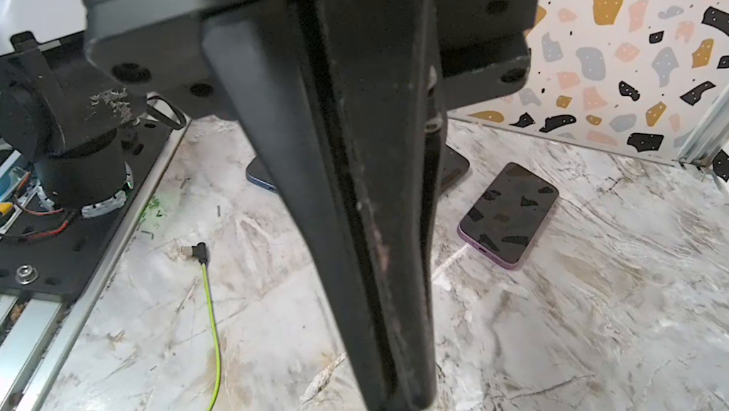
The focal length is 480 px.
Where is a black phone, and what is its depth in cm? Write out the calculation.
Location: (502, 221)
Edge pixels: (481, 195), (536, 232)
Span in pixels = √((536 − 481)² + (232 − 195)²) = 66 px
True span ≈ 7.1 cm
Distance from the camera = focal length × true span / span in pixels = 480 × 7.1 / 66 = 51.6 cm
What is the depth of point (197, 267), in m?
0.401
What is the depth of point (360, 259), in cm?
9.3
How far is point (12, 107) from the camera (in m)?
0.314
